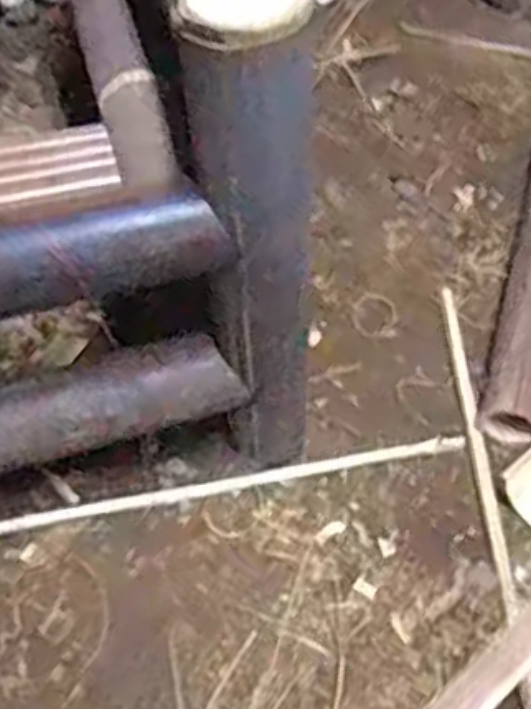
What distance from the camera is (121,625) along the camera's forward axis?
785mm

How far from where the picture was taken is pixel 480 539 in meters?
0.815

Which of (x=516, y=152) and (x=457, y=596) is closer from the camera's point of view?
(x=457, y=596)

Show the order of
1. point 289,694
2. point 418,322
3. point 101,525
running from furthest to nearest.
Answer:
point 418,322 > point 101,525 > point 289,694

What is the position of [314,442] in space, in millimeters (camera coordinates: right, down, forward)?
(46, 80, 883)

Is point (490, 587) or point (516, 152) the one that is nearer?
point (490, 587)

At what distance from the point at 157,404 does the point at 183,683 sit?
20.8 cm

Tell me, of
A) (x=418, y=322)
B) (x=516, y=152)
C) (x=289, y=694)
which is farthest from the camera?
(x=516, y=152)

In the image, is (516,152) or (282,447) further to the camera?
(516,152)

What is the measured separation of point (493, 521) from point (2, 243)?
47.6 centimetres

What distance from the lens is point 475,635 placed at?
0.770m

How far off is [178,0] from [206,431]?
1.459ft

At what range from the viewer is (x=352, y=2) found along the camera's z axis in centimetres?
122.1

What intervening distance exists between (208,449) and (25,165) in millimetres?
309

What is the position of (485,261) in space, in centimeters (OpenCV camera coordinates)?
(23.8, -10.0, 100.2)

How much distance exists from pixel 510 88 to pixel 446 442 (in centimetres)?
51.9

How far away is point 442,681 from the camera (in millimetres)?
754

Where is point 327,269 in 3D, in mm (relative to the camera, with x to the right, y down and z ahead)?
(69, -93, 1041)

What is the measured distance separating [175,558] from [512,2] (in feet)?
2.697

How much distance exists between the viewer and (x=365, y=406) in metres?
0.908

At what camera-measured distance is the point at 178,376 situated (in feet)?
2.447

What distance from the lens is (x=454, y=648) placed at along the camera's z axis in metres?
0.767

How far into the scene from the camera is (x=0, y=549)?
0.836 meters
